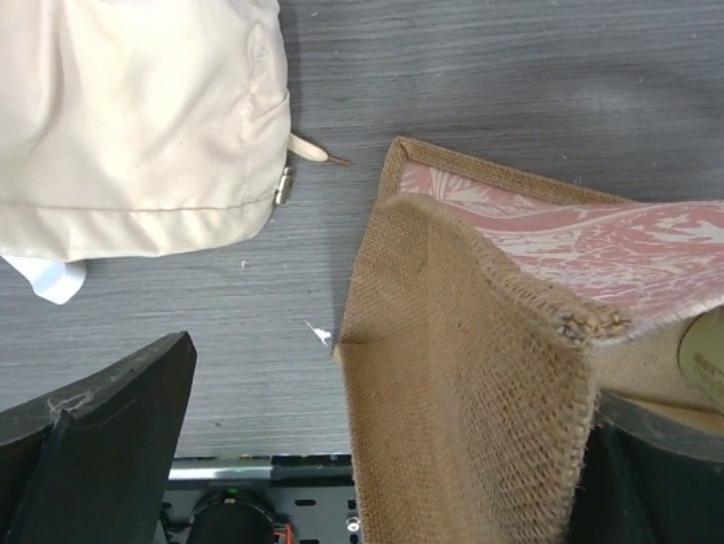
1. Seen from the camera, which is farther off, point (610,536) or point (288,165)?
Point (288,165)
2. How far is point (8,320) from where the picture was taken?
34.7 centimetres
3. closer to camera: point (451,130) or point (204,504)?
Point (451,130)
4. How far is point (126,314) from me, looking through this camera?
34.6 centimetres
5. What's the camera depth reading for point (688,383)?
33.9 centimetres
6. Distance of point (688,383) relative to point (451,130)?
22.4 centimetres
